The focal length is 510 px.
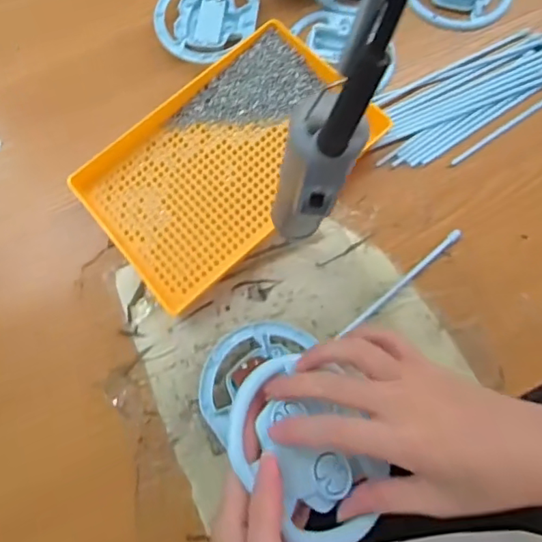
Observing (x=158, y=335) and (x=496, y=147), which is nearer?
(x=158, y=335)

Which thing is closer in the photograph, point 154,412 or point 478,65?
point 154,412

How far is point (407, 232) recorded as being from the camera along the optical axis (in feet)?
1.536

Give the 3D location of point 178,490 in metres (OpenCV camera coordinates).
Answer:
(-0.075, 0.156, 0.419)

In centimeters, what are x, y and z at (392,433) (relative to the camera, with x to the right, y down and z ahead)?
(6.3, 8.5, 33.5)

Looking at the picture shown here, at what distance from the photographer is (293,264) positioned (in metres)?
0.449

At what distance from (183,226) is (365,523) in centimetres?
23.1

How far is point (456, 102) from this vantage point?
19.05 inches

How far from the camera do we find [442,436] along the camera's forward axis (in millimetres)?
333

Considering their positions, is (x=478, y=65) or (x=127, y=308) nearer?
(x=127, y=308)

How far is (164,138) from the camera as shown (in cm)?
44.1

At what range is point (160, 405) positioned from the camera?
0.422m

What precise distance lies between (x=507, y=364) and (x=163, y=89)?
383 millimetres

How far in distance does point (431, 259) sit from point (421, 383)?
148mm

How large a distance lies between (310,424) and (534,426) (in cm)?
12.2

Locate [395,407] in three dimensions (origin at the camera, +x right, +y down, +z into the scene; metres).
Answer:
(0.066, 0.071, 0.337)

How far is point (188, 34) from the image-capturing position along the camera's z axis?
18.08 inches

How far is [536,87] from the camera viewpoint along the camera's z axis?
1.602ft

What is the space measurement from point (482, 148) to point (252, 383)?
0.290m

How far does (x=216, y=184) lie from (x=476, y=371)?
0.244 m

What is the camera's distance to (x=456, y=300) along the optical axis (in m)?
0.460
